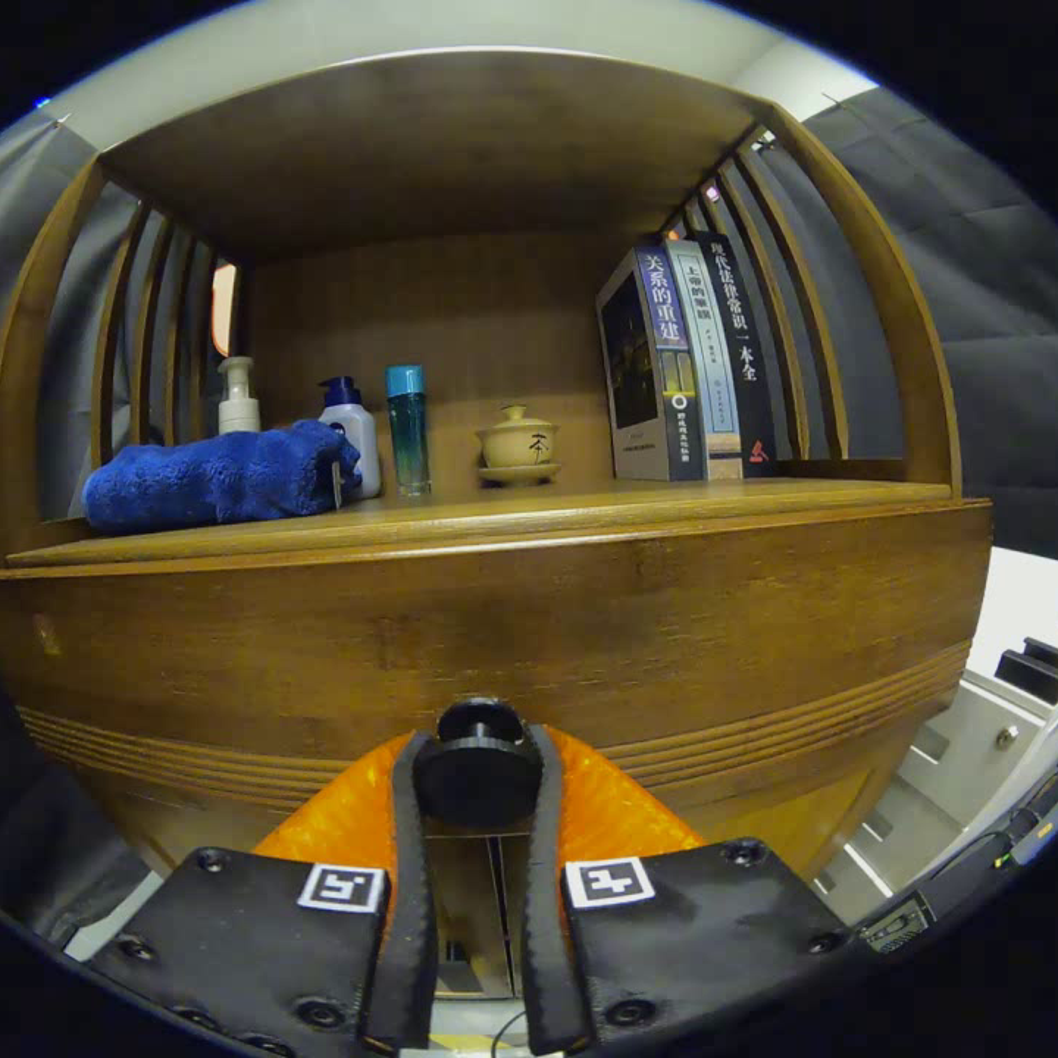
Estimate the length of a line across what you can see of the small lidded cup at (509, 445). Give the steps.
Actual span ≈ 7.5 cm
Endpoints: (481, 445), (554, 445)
Apparent span = 554 - 481 = 73 px
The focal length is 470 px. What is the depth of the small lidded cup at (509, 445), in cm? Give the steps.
Depth = focal length × actual span / apparent span = 470 × 7.5 / 73 = 48.3 cm
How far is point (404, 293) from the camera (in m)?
0.505
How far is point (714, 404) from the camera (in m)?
0.339
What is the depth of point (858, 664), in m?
0.147
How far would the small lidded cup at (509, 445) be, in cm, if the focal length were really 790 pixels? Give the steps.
Depth = focal length × actual span / apparent span = 790 × 7.5 / 73 = 81.2 cm
